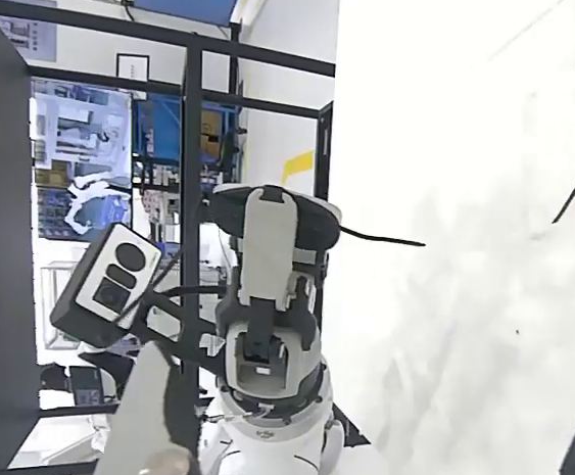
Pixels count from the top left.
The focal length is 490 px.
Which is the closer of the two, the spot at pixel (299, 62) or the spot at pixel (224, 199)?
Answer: The spot at pixel (224, 199).
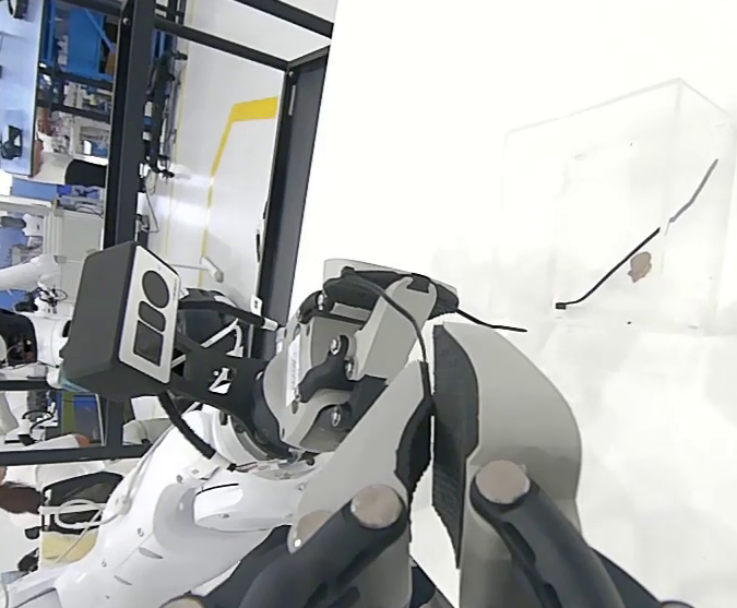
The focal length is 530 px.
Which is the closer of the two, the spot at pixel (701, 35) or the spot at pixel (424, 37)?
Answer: The spot at pixel (701, 35).
